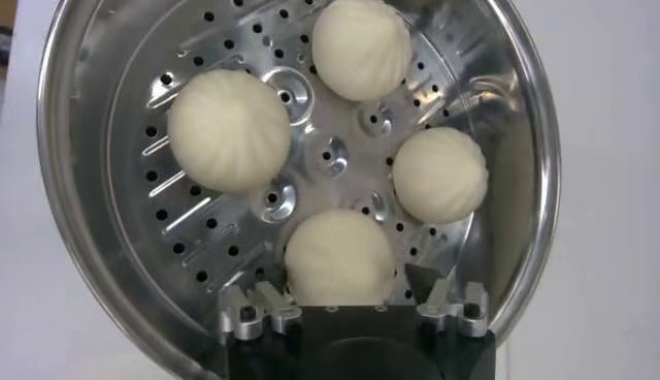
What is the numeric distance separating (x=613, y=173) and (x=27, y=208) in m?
0.637

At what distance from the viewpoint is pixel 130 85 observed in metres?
0.209

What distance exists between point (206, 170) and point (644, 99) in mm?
519

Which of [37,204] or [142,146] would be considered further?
[37,204]

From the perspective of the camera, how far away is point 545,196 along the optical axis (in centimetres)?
23.2

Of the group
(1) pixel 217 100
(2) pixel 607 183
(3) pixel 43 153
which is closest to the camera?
(3) pixel 43 153

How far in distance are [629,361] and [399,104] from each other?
17.04 inches

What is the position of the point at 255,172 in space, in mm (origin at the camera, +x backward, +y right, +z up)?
(-197, -45, 13)

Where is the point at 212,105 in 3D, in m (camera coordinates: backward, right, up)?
(-0.182, -0.064, 0.048)

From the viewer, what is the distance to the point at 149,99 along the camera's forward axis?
21.6cm

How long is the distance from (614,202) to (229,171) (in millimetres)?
463

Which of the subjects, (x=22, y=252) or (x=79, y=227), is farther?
(x=22, y=252)

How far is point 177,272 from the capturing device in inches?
8.15

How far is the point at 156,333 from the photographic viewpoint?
0.152 metres

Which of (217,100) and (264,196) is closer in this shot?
(217,100)

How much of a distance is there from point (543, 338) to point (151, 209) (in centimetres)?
47.3

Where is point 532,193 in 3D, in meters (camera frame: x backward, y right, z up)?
(-0.238, 0.141, 0.002)

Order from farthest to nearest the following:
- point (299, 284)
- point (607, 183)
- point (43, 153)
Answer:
point (607, 183) > point (299, 284) > point (43, 153)

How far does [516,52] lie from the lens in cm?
24.2

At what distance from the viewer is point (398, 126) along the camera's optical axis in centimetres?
27.3

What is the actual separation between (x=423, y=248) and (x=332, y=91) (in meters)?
0.142

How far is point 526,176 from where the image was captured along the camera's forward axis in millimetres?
244

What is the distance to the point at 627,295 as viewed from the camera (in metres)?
0.414
